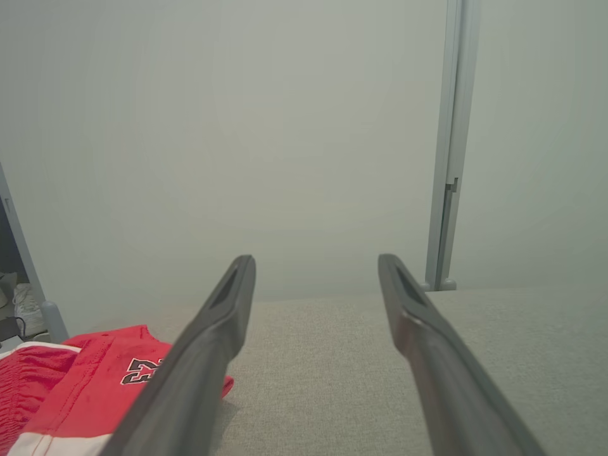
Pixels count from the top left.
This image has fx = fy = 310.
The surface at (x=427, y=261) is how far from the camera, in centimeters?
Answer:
75.1cm
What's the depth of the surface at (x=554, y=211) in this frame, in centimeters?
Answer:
71.7cm
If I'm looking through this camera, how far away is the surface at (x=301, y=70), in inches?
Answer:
25.1in
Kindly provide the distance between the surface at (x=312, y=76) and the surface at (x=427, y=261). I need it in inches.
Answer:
19.6in
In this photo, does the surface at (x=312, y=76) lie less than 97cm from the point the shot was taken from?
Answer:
yes
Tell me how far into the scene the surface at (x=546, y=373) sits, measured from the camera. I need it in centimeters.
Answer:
28.0cm
